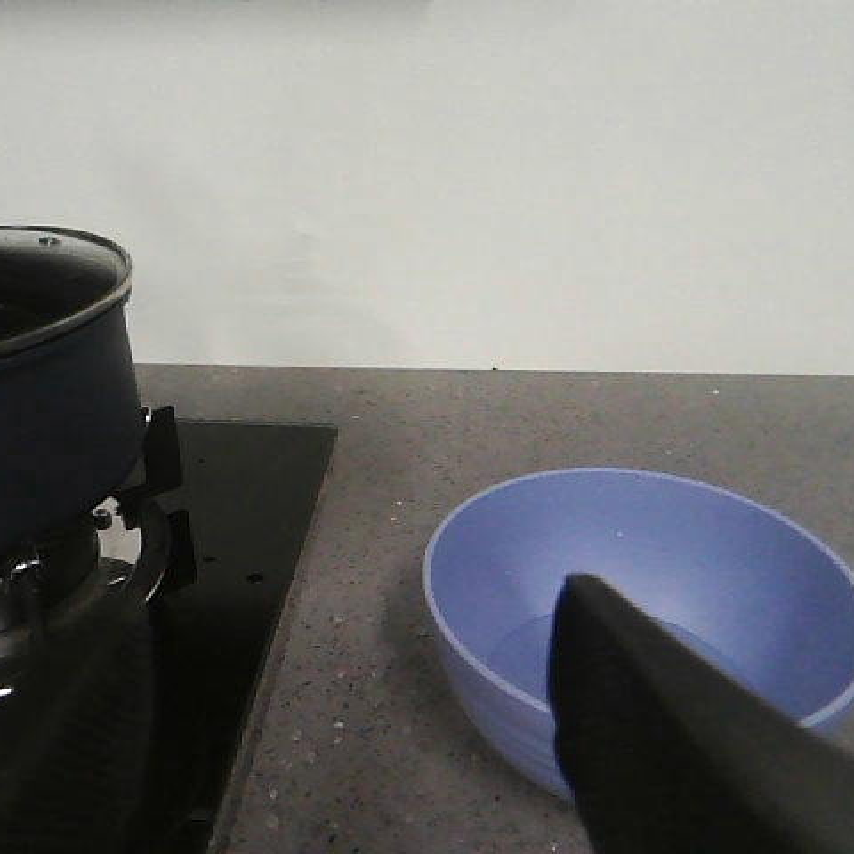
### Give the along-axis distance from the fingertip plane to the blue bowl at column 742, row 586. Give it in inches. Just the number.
7.8

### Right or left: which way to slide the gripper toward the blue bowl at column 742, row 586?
right

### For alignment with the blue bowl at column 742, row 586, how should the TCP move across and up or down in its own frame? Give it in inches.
right by 6.1, down by 4.6

